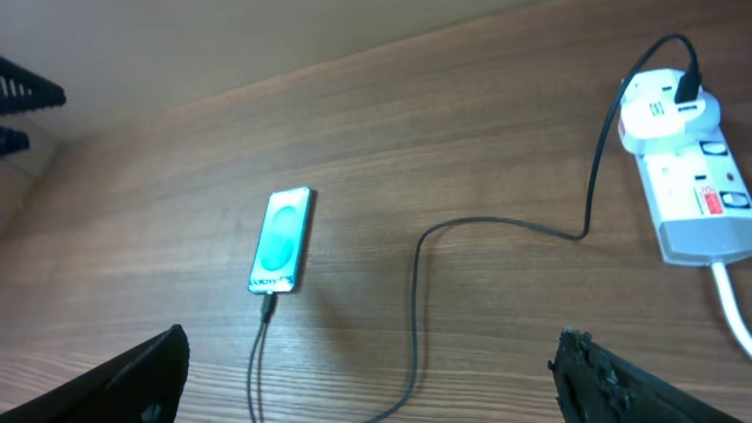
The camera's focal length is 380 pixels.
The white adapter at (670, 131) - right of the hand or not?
yes

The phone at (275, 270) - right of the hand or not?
no

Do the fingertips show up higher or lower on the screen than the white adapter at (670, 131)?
lower

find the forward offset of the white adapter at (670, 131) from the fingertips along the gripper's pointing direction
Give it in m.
around 0.257 metres

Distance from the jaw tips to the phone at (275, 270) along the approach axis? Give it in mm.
around 326 millimetres

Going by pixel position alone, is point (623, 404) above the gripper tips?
no

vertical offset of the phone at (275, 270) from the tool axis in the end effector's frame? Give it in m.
0.193 metres down

